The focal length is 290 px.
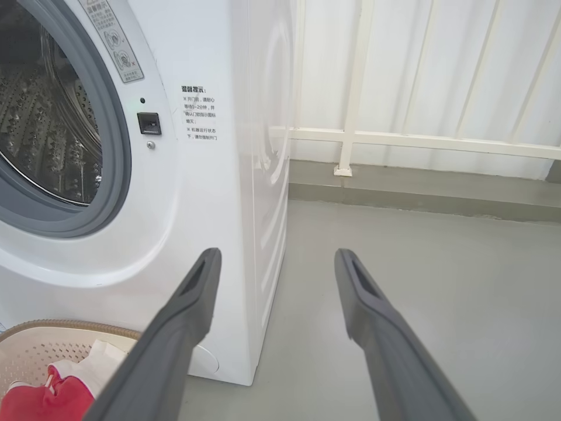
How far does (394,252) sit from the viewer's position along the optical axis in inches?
31.34

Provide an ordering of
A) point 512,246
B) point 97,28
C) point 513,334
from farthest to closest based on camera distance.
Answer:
point 512,246 > point 513,334 > point 97,28

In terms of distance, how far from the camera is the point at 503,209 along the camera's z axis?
0.951 meters

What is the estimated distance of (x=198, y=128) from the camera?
251mm

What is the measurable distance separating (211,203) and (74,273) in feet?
0.916

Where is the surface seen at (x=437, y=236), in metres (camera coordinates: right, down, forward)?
(0.461, 0.078, 0.862)

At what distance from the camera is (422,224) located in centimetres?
92.0

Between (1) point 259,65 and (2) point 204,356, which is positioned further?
(2) point 204,356

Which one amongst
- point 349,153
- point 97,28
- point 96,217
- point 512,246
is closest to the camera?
point 97,28

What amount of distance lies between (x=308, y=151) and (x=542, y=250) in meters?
0.790

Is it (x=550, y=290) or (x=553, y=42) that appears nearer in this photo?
(x=550, y=290)

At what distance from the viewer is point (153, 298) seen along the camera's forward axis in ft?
1.220

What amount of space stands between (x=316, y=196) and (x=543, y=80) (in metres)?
0.814

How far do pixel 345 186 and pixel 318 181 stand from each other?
0.306 feet

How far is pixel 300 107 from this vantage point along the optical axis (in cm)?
104.5

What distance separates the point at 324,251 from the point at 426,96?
2.141ft

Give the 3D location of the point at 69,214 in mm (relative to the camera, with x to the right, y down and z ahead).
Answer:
(-283, 5, 376)

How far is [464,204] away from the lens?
3.181ft

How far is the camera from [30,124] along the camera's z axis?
55.1 cm

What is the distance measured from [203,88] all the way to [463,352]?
1.983 feet

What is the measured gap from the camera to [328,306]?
2.035 feet

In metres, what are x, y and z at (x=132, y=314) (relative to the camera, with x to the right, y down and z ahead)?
(-0.215, 0.151, 0.401)

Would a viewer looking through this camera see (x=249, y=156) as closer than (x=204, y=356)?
Yes
